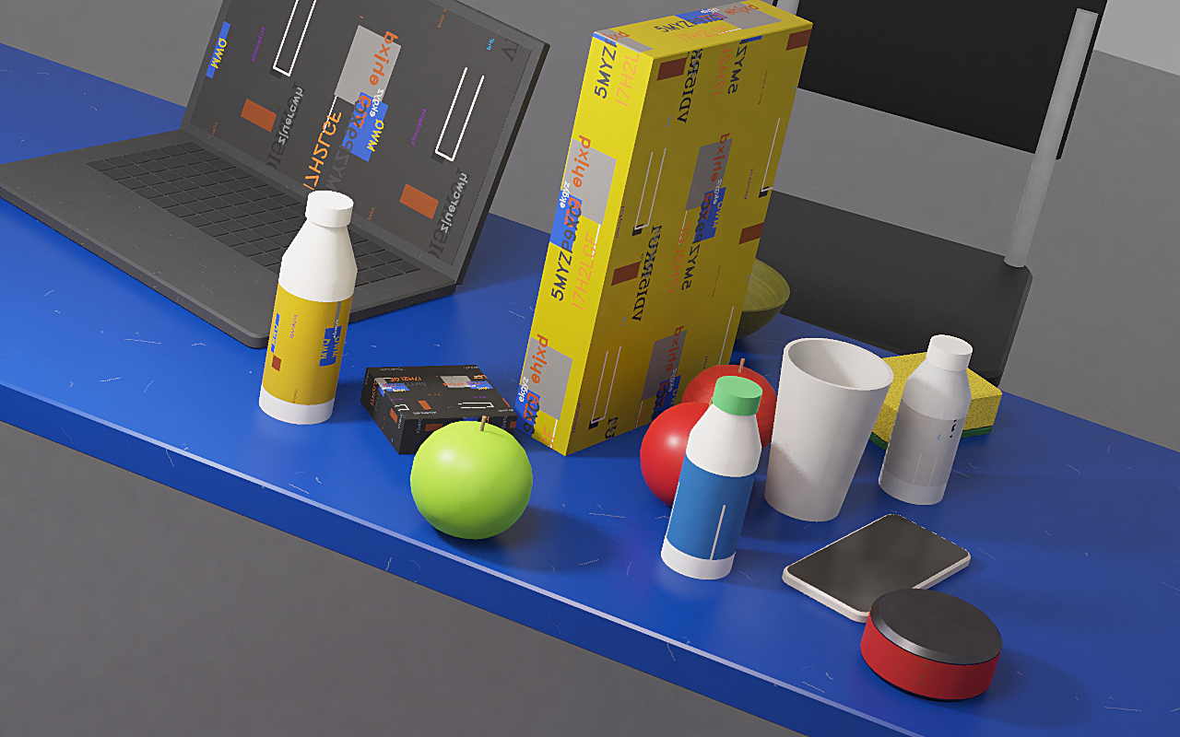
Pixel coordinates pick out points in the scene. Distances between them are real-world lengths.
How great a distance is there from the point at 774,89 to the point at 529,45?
23.7 cm

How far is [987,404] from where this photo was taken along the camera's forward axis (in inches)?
78.93

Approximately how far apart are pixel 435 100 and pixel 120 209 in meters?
0.256

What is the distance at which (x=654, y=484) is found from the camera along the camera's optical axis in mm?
1791

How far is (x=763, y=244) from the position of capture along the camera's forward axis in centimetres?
347.1

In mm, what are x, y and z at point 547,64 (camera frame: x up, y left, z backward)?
(608, 86, -5348)

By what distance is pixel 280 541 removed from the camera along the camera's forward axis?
3462 mm

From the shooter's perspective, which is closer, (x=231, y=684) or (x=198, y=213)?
(x=198, y=213)

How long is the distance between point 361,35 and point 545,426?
42.2 centimetres

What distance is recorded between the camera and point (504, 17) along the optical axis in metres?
5.560

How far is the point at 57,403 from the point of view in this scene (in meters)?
1.776

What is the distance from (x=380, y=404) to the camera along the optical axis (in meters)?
1.830

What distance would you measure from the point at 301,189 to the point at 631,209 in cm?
44.3

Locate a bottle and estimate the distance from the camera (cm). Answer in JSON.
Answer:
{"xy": [715, 483], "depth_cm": 170.4}

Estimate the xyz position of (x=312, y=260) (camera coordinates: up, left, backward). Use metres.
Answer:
(0.072, 0.184, -1.769)

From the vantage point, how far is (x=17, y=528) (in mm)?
3362

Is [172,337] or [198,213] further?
[198,213]

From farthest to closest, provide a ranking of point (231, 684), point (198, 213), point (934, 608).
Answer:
point (231, 684) → point (198, 213) → point (934, 608)
